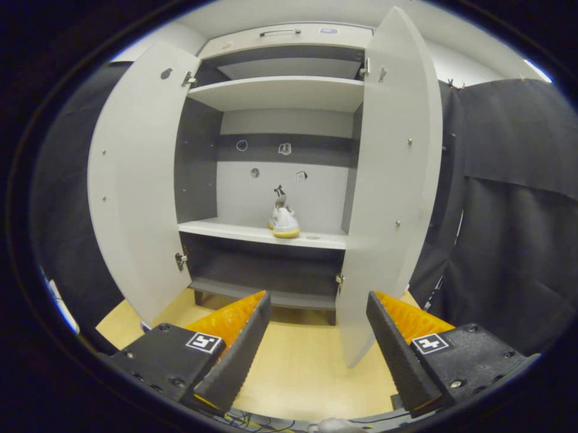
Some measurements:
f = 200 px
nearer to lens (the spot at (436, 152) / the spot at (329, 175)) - the spot at (436, 152)
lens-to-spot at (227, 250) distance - 30.5 inches
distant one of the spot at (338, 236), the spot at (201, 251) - the spot at (201, 251)
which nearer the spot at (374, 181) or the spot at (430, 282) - the spot at (374, 181)
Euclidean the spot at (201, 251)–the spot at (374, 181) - 23.7 inches
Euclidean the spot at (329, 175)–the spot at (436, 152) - 21.8 inches
